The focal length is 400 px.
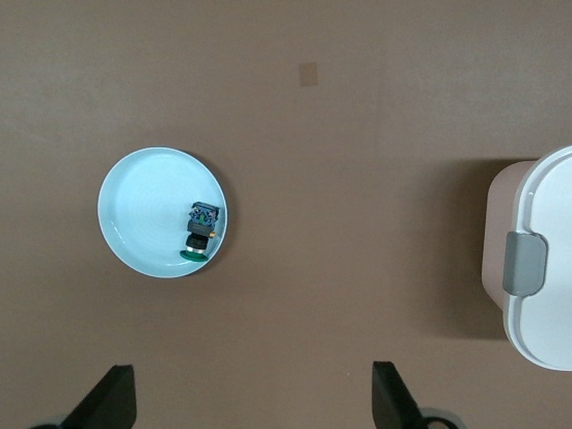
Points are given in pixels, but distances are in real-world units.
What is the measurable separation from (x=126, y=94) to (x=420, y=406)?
62.1cm

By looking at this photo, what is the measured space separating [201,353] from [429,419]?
1.794ft

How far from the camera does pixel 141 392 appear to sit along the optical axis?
62.4cm

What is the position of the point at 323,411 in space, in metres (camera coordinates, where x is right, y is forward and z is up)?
(0.057, 0.610, -0.302)

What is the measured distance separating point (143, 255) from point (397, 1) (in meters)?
0.483

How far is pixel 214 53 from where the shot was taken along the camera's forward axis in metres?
0.533

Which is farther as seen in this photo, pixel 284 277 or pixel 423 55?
pixel 284 277

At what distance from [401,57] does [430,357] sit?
0.421 meters

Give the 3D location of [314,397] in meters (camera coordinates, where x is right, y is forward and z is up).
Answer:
(0.043, 0.606, -0.278)

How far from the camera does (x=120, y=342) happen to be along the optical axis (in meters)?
0.612

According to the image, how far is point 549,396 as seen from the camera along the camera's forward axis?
582 millimetres

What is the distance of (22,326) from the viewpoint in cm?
61.9

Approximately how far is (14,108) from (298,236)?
0.441 meters

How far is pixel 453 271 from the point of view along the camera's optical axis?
22.11 inches

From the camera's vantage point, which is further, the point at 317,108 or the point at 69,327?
the point at 69,327

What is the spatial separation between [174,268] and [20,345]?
0.295m

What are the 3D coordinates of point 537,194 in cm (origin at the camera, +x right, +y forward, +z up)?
(24.2, 38.7, 1.9)

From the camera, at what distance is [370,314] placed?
22.81 inches

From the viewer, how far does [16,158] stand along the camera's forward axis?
0.574 meters

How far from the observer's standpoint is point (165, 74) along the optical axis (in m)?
0.541
